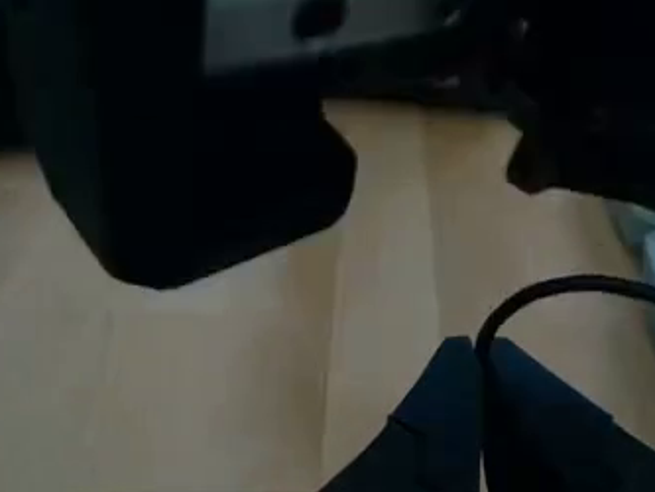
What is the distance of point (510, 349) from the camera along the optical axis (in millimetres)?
95

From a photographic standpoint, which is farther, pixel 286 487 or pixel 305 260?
pixel 305 260

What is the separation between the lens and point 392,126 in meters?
0.382

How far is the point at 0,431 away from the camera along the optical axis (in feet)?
0.714

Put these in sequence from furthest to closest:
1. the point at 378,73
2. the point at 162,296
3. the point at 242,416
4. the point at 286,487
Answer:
the point at 162,296 > the point at 242,416 > the point at 286,487 > the point at 378,73

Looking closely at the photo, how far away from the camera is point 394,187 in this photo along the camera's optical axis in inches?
13.10

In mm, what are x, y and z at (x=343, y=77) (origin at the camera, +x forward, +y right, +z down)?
(76, 2, -20)

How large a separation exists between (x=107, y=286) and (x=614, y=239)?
9.25 inches

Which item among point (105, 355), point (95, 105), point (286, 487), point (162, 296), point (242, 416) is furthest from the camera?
point (162, 296)

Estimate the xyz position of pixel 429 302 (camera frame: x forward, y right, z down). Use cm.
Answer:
(26.8, 4.4, 2.4)

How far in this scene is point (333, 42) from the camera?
70 millimetres

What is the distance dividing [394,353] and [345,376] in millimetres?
23

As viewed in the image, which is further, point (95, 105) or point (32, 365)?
point (32, 365)

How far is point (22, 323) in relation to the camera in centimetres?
25.5

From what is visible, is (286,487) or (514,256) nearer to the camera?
(286,487)

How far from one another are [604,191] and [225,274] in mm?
199

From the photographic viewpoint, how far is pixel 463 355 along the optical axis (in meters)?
0.094

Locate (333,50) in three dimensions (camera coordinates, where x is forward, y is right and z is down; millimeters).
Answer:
(70, 1, -21)

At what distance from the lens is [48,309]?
26.1cm

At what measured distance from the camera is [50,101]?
66mm

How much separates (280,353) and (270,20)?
0.194 meters

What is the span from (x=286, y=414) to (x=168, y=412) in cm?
3.9

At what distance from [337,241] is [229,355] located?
80mm
